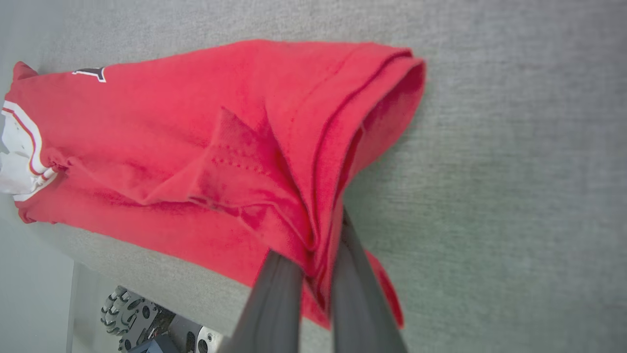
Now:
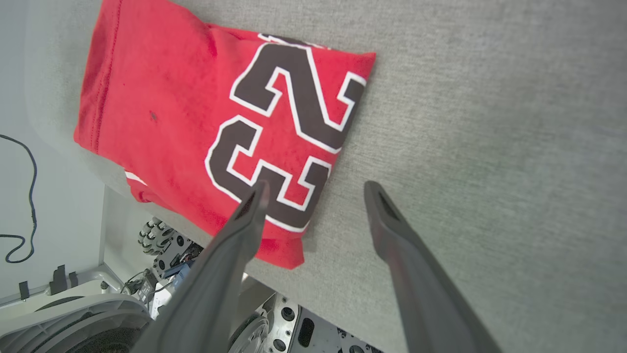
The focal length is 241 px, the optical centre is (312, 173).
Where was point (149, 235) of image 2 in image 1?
[111, 310]
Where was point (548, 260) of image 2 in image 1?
[465, 193]
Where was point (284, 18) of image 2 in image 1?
[186, 35]
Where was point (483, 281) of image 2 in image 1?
[410, 239]
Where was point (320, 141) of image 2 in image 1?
moved
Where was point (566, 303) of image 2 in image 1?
[505, 240]
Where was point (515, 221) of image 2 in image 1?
[417, 160]
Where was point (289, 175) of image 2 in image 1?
moved
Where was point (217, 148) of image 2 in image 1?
moved
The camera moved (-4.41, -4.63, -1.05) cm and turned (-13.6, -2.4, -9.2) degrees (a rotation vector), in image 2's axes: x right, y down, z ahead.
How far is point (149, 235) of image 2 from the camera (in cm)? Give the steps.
In image 1: (111, 310)
Lens distortion: too large to triangulate
Estimated depth ≈ 52.9 cm
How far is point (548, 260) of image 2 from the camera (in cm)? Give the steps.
In image 1: (465, 193)
Lens distortion: too large to triangulate
Estimated depth ≈ 11.0 cm
